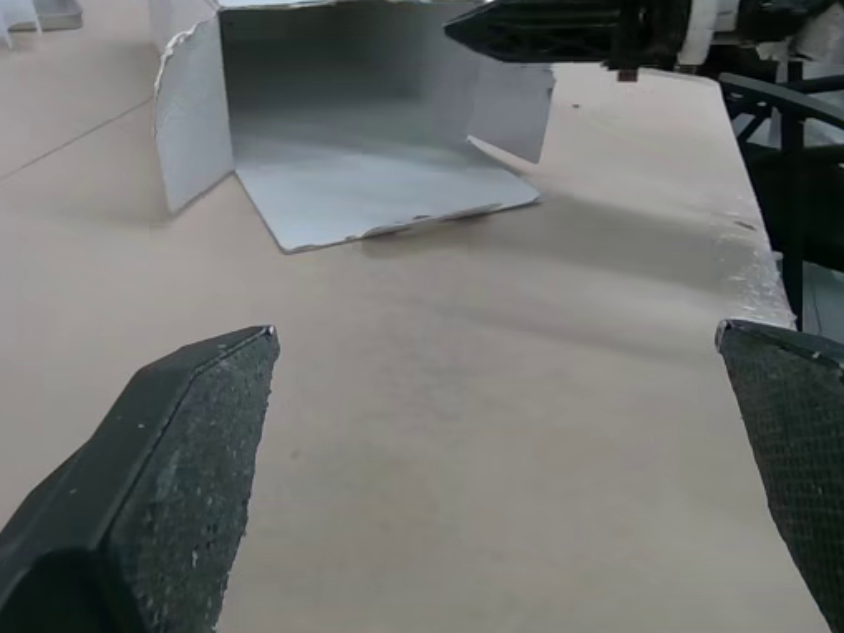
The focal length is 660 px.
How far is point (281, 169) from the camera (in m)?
0.36
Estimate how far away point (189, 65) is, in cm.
29.2
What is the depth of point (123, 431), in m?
0.07
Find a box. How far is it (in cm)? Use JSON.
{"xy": [370, 140], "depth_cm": 40.2}
